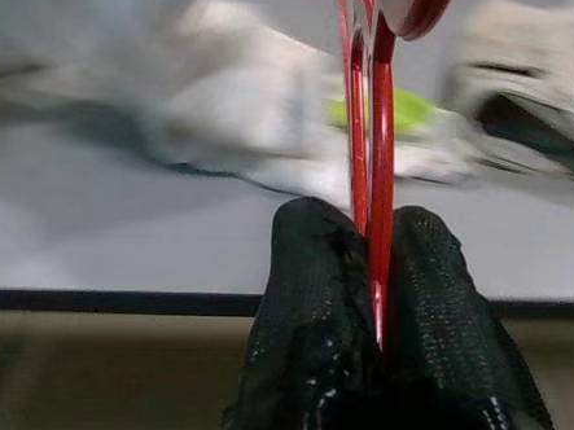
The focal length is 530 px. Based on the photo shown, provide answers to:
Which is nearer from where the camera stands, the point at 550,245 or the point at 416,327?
the point at 416,327

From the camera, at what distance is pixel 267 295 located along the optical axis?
70 mm

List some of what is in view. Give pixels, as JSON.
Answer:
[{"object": "red hanger", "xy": [363, 65]}]

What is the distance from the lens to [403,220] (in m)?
0.082

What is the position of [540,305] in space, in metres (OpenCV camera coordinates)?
(0.126, 0.045, 0.253)

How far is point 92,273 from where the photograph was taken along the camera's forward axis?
0.263 metres

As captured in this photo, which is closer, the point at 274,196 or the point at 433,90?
the point at 274,196

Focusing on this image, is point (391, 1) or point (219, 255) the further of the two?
point (219, 255)

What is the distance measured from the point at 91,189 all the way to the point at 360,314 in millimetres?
285

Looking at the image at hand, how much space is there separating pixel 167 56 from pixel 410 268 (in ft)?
0.839

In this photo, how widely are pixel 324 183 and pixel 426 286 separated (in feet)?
0.866

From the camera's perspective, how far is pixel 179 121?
31.5cm

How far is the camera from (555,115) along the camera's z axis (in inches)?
12.62

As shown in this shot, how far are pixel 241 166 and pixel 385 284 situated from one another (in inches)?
10.60

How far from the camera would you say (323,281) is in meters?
0.065

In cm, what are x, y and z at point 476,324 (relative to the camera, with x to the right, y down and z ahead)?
(2.3, 1.3, 6.2)

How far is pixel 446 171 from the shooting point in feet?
1.121

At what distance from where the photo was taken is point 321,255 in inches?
2.75
